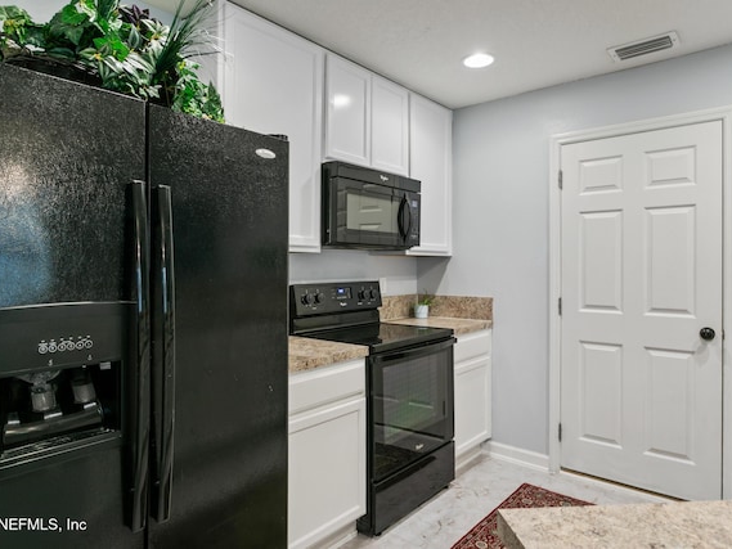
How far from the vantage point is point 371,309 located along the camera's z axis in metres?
3.11

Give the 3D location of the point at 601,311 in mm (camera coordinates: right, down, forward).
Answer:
(1404, 223, 2889)

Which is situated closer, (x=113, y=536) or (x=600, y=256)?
(x=113, y=536)

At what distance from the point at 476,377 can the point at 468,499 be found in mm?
748

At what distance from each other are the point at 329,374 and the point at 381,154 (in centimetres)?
143

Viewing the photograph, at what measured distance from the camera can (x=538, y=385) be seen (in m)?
3.11

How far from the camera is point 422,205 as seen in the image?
3214 mm

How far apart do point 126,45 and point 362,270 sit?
6.86ft

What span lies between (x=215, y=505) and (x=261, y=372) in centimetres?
38

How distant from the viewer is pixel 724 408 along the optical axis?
98.5 inches

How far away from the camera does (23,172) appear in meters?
0.96

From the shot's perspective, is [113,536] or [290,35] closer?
[113,536]

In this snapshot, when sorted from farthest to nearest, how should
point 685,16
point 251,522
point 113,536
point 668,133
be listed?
1. point 668,133
2. point 685,16
3. point 251,522
4. point 113,536

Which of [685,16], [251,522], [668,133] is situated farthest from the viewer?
[668,133]

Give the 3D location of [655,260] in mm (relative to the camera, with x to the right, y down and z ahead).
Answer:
(1615, -79, 2707)

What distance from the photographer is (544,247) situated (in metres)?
3.09

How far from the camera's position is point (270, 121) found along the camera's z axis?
2203 millimetres

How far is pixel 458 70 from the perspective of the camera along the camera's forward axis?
2797 mm

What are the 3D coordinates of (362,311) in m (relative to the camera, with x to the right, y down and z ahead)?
(-0.03, 0.24, 3.04)

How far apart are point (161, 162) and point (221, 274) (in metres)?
0.33

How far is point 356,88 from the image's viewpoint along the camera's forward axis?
268 cm

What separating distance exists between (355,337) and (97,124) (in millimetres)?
1640
